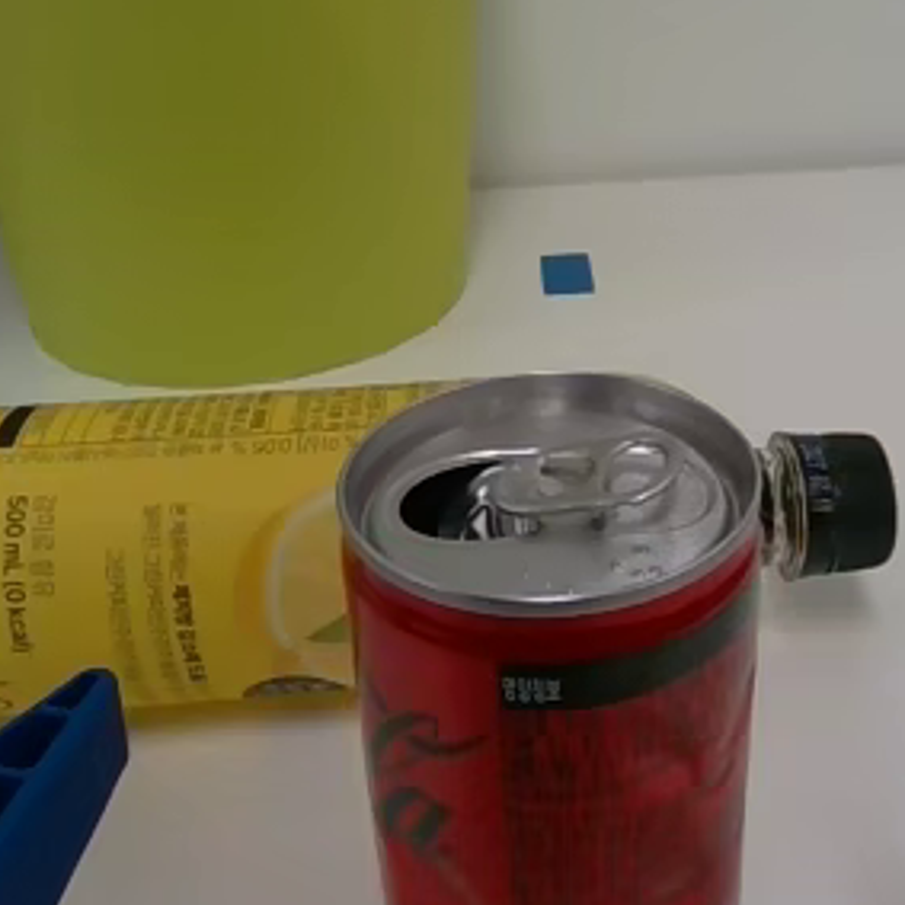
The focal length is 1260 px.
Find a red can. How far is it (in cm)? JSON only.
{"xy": [558, 641], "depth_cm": 13.7}
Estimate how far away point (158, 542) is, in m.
0.236
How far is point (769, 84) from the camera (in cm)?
56.9
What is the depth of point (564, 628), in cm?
13.6
